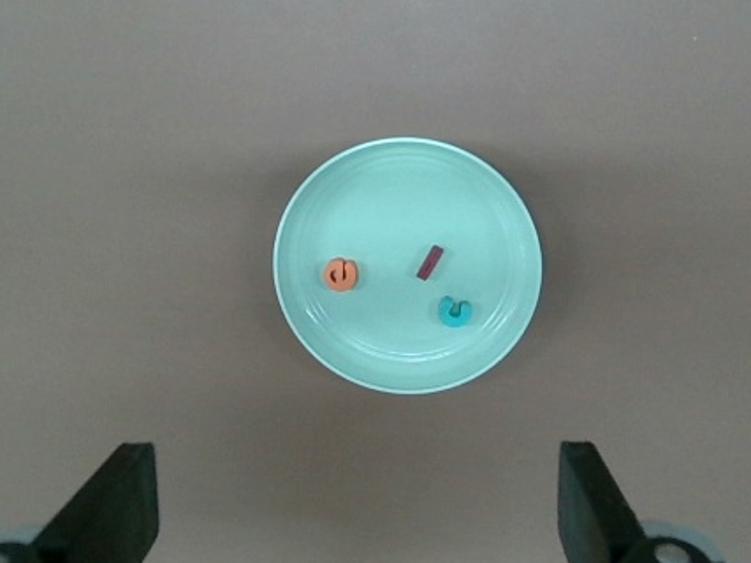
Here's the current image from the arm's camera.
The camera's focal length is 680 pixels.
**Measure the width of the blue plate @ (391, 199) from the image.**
19.6 centimetres

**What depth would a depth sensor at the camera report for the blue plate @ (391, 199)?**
51.2 centimetres

